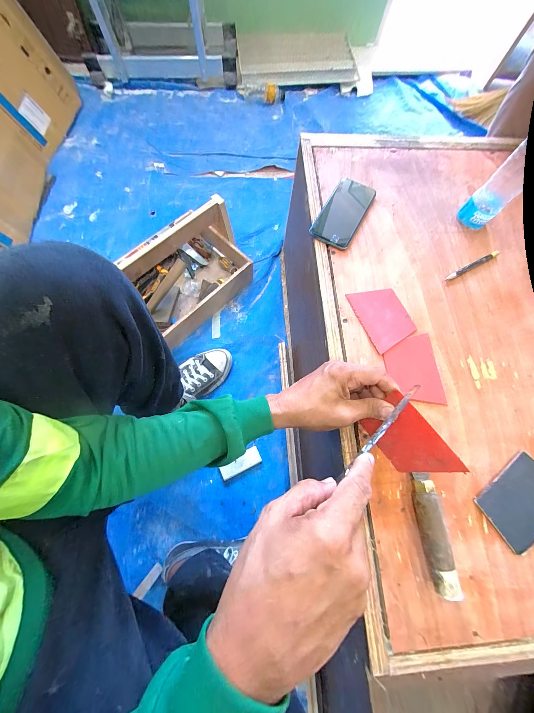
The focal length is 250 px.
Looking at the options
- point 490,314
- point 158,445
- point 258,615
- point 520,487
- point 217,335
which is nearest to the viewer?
point 258,615

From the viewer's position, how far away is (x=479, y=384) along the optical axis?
14.92 inches

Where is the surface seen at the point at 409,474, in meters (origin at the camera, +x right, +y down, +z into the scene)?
(0.192, 0.158, 0.339)

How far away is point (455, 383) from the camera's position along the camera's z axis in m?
0.377

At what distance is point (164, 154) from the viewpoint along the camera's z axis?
933mm

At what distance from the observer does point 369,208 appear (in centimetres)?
46.7

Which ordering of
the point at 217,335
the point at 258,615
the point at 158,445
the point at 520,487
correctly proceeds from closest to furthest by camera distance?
1. the point at 258,615
2. the point at 158,445
3. the point at 520,487
4. the point at 217,335

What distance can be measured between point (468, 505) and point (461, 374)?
0.584ft

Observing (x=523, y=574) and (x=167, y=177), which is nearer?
(x=523, y=574)

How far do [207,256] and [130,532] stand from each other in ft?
2.511

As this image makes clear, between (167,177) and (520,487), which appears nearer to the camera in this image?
(520,487)

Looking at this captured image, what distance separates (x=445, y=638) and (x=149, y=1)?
1708 mm

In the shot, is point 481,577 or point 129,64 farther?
point 129,64

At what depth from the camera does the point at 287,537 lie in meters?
0.173

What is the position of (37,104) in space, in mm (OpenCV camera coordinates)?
(-771, -844, 846)

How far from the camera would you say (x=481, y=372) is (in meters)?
0.384

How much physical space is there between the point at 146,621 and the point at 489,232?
81.4 cm

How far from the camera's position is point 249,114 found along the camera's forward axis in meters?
1.010

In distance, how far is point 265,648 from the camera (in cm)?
14.8

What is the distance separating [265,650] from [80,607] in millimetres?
262

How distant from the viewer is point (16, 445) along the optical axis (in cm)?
22.1

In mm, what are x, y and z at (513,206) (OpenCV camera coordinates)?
(485, -295, 496)

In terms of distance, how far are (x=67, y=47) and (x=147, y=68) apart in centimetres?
35.9
